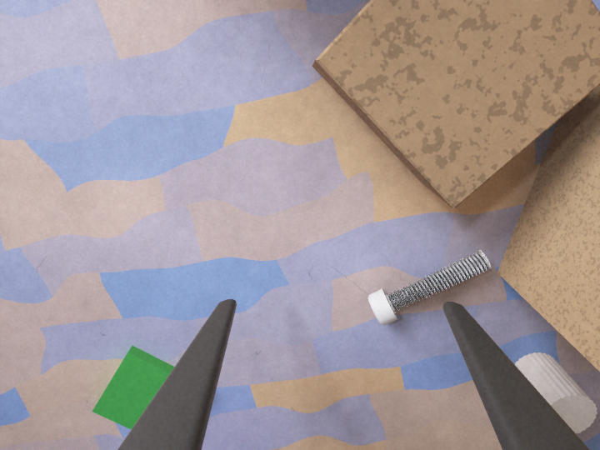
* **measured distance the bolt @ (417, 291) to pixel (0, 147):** 19 centimetres
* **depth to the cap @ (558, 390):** 18 centimetres
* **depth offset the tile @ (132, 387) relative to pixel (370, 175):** 3 centimetres
